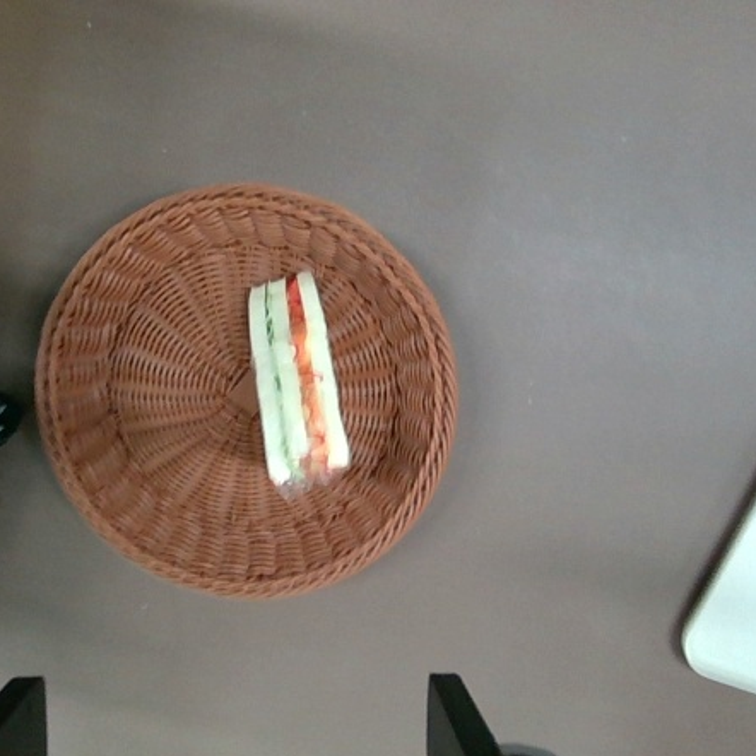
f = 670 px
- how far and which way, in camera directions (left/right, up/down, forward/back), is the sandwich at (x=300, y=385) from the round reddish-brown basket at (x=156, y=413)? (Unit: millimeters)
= 113 to the right / 16 up / 90 back
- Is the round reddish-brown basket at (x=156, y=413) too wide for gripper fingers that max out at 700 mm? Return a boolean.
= False
